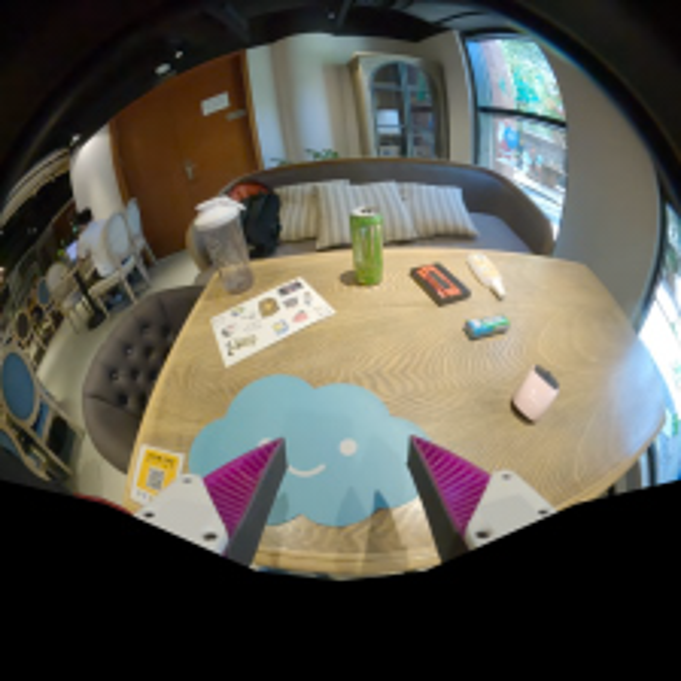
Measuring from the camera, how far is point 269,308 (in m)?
0.514

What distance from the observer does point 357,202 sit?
3.861 feet

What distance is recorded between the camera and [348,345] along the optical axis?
0.425 m

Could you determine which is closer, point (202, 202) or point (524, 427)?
point (524, 427)

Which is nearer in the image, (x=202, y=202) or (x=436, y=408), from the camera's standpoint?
(x=436, y=408)

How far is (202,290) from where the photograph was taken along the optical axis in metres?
0.768

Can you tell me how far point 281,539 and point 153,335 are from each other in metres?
0.756

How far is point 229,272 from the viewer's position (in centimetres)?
52.2

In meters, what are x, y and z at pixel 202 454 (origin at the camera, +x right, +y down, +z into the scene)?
(-0.193, 0.159, 0.308)

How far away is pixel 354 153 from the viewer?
2320mm

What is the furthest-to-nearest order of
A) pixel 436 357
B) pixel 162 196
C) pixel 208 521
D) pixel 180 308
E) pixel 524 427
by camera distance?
pixel 162 196 > pixel 180 308 > pixel 436 357 > pixel 524 427 > pixel 208 521

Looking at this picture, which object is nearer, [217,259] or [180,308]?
[217,259]

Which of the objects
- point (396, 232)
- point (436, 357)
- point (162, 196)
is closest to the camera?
point (436, 357)

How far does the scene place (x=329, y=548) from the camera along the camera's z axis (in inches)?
8.63

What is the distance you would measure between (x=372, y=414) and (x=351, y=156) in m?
2.864

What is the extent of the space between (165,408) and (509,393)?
1.784ft

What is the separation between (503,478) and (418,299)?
428mm

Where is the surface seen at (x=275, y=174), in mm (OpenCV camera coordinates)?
(-405, -1015, 1374)

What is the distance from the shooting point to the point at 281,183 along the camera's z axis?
1386 millimetres

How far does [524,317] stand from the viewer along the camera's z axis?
427 mm

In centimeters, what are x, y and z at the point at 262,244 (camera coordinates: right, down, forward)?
(-36.2, -44.1, 114.7)

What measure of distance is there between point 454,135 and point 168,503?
2.910 m

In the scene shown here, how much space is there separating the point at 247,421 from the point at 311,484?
0.423 ft
